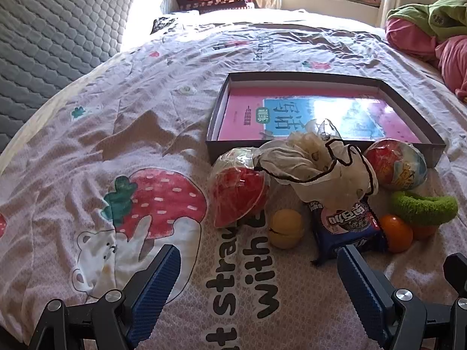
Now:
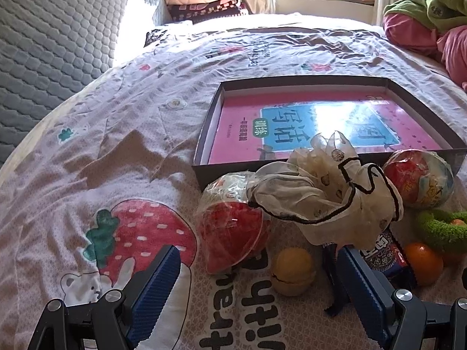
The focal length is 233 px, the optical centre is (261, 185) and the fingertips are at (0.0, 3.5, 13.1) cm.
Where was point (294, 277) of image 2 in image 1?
[286, 231]
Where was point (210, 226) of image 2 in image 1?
[222, 185]
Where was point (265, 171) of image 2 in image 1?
[267, 146]
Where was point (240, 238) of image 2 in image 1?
[245, 196]
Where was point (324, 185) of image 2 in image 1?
[314, 160]
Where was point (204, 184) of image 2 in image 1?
[214, 157]
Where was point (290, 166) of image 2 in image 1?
[288, 144]
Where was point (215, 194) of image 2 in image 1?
[227, 161]
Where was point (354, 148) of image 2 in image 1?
[341, 136]
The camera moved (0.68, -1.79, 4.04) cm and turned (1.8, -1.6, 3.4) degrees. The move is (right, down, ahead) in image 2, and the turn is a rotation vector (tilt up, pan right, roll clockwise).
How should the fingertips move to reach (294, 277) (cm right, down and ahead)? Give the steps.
Same point in image 1: (286, 231)
Lens distortion: too large to triangulate
Depth ≈ 13.6 cm
Right of the camera ≈ 2.1 cm
Down from the camera ≈ 5.7 cm
From the fingertips = (right, down, depth) - fingertips = (2.1, 5.7, 13.6) - (0.0, 3.5, 13.1) = (2.1, 2.2, 0.5) cm
Would closing now pinch that exact spot? no
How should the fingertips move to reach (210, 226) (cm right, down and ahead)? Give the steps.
Same point in image 1: (222, 185)
Lens distortion: small
With the camera's turn undone = (222, 185) rotated by (-1.8, 1.6, -3.4) degrees = (229, 194)
Parallax in y = 194 - 226 = -32 px
Pixels from centre = 194 - 185 = 9 px
Depth = (focal length × move down - pixels from centre × move ahead) / parallax = (233 × (-1.79) - 9 × 4.04) / (-32) = (-417.07 - 36.36) / (-32) = -453.43 / (-32) = 14.2 cm
Right of the camera = (x - centre x) × depth / focal length = (210 - 261) × 14.2 / 233 = -3.1 cm
Down from the camera = (y - centre y) × depth / focal length = (226 - 185) × 14.2 / 233 = 2.5 cm
From the fingertips = (right, down, depth) - fingertips = (-3.1, 2.5, 14.2) - (0.0, 3.5, 13.1) = (-3.1, -1.0, 1.1) cm
Would closing now pinch that exact spot? maybe
